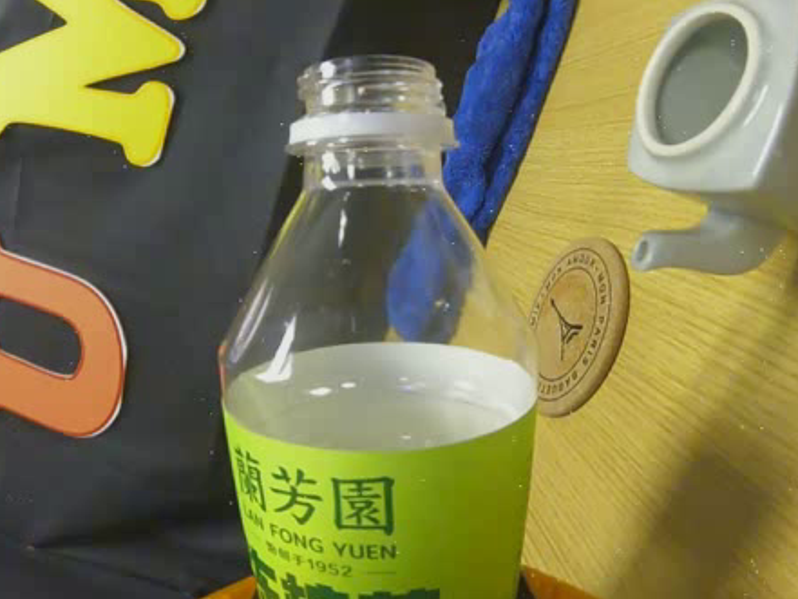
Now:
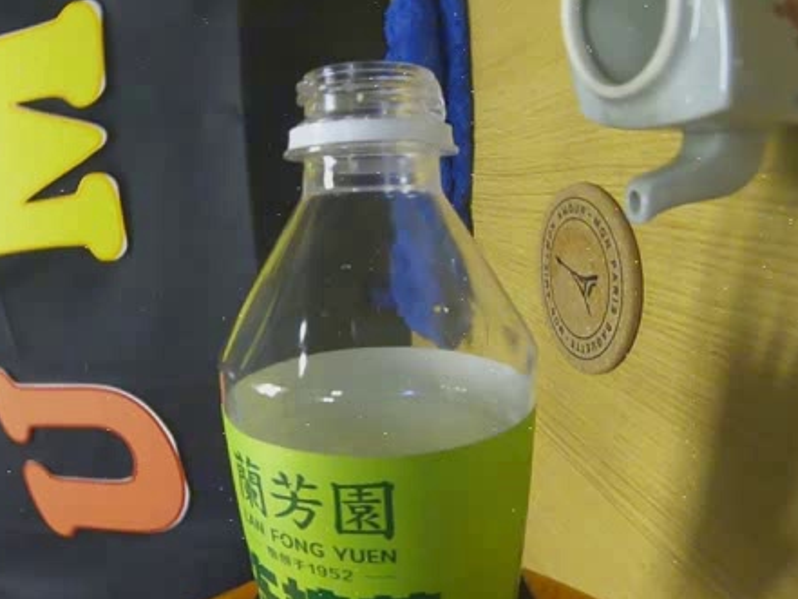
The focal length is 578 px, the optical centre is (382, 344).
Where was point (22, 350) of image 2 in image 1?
[20, 220]
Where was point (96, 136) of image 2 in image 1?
[174, 50]
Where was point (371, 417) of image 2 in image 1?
moved
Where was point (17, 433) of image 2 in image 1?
out of view
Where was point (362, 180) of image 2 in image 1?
moved
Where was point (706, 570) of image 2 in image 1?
out of view
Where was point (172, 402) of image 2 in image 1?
[140, 317]
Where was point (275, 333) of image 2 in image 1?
moved
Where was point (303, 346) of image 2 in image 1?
moved
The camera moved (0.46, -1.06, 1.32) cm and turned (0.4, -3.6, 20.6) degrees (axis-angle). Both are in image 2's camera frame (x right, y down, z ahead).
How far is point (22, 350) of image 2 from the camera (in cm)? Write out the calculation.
Match in image 1: (20, 220)
Lens distortion: too large to triangulate
Estimated depth ≈ 69.4 cm
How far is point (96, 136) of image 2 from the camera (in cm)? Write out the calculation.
Match in image 1: (174, 50)
Lens distortion: too large to triangulate
Estimated depth ≈ 60.1 cm
